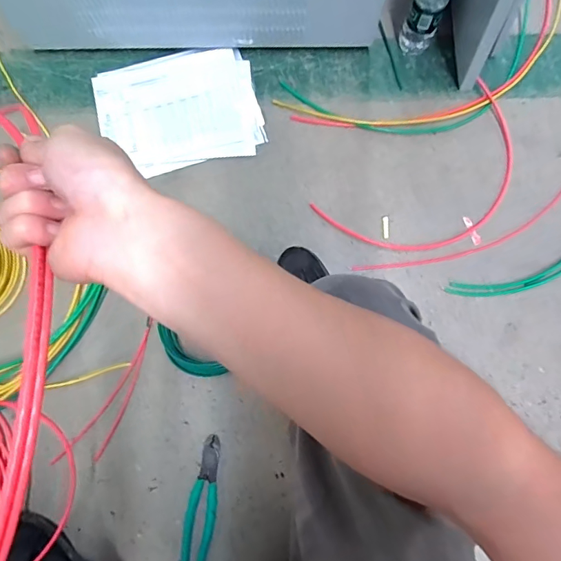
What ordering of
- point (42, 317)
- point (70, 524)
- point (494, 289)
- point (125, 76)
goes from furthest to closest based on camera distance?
point (125, 76) > point (494, 289) > point (70, 524) > point (42, 317)

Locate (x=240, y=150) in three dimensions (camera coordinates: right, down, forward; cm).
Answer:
(-7.8, -25.7, 87.8)

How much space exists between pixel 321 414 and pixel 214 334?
0.072 metres

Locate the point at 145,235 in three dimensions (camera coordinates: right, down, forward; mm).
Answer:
(-68, -23, 224)

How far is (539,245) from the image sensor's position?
32.51 inches

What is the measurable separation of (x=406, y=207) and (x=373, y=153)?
0.413ft

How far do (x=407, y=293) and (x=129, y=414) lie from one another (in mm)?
539

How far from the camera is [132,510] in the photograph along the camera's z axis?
0.724 m

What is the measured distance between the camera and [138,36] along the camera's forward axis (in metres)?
0.878

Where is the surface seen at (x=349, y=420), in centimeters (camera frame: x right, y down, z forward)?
(3.7, 7.4, 23.3)

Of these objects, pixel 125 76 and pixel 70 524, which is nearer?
pixel 70 524

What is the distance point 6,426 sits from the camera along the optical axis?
747mm

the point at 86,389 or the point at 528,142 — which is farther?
the point at 528,142

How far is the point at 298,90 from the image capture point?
903 millimetres

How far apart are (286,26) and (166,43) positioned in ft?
0.804

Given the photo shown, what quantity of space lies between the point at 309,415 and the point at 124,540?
643 millimetres

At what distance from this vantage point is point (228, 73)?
89.7 centimetres

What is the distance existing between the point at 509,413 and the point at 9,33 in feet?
3.697

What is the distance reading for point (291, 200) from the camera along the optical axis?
2.794 ft

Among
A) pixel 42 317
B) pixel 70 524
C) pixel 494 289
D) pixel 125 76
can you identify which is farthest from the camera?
pixel 125 76

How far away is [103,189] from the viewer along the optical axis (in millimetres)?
223

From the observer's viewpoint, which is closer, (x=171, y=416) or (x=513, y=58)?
(x=171, y=416)

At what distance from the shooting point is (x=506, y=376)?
76.9 cm
